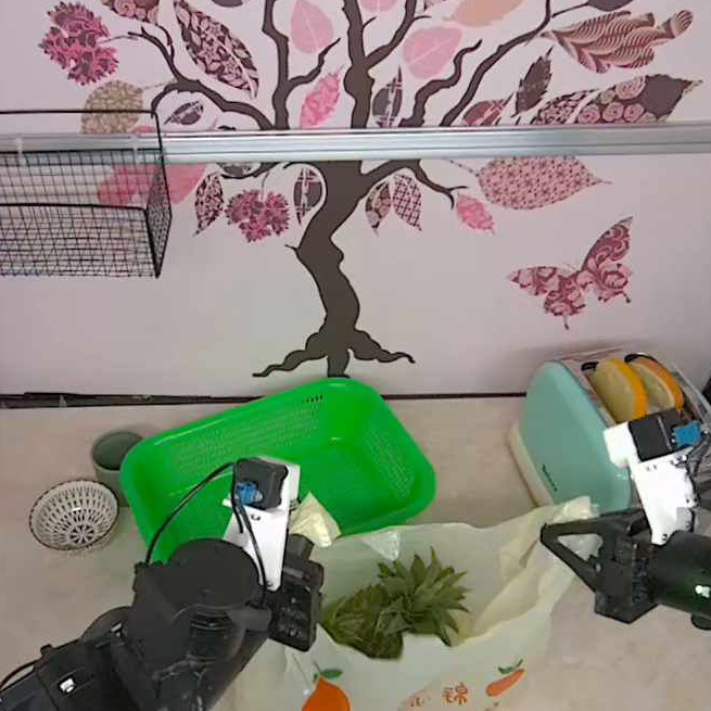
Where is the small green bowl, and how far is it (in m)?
(110, 452), 1.080 m
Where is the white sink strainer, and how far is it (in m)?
(70, 513), 1.068 m
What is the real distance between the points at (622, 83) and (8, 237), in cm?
74.8
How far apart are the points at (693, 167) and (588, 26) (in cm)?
24.2
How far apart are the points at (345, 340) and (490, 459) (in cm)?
28.3
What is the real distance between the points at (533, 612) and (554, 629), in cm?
34.1
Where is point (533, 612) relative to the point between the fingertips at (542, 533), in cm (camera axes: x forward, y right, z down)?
2.1, -0.1, 6.9
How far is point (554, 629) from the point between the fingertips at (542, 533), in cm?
38.1
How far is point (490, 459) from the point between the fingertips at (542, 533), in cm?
53.3
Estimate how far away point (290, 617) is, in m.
0.580
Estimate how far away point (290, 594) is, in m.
0.567
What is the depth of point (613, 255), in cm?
109.8
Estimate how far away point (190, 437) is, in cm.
108.1
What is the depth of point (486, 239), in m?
1.076
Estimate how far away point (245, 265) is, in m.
1.105
